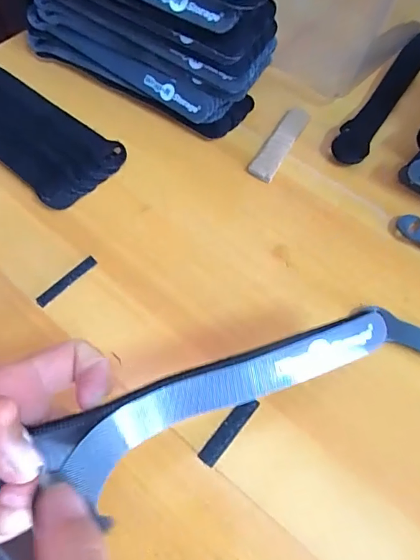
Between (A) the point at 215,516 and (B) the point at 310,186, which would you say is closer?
(A) the point at 215,516

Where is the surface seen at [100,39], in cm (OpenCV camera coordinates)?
(-9.4, -20.7, 37.2)

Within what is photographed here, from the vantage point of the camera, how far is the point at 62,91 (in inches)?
16.17

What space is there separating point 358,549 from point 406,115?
1.147 ft

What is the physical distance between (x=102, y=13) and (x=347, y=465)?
371 millimetres

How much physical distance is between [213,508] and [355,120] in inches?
12.31

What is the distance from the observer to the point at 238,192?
13.70 inches

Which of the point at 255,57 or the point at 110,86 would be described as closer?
the point at 255,57

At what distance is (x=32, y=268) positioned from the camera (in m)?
0.308

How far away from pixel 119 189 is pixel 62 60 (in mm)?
160

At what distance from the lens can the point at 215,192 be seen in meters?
0.346

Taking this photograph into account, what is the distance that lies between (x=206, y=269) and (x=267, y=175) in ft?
0.311

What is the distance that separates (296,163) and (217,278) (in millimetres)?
127

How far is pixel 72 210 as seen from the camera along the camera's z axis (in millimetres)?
331

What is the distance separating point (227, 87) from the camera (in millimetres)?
341

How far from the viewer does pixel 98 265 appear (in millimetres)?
311

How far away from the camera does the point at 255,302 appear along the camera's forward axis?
1.011 ft

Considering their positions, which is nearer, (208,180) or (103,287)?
(103,287)

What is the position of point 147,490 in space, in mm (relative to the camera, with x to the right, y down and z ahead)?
(-34, 115, 247)

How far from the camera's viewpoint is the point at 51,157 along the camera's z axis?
34.6cm

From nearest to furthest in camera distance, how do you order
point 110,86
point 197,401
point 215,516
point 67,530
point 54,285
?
point 67,530 → point 197,401 → point 215,516 → point 54,285 → point 110,86

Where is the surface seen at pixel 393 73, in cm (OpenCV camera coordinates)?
(17.5, -19.7, 41.1)

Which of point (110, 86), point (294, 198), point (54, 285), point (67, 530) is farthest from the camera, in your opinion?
point (110, 86)
